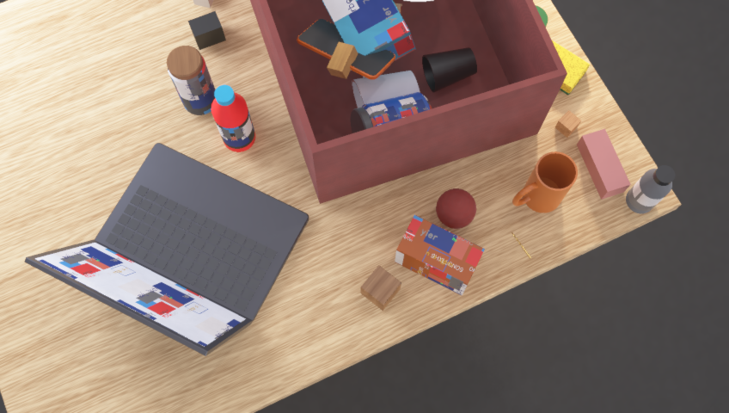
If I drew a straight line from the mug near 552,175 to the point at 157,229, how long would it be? about 0.67 m
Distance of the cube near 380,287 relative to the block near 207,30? about 0.55 m
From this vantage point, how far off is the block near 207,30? about 1.43 m
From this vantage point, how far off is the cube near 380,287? about 1.28 m
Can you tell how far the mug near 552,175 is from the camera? about 1.37 m
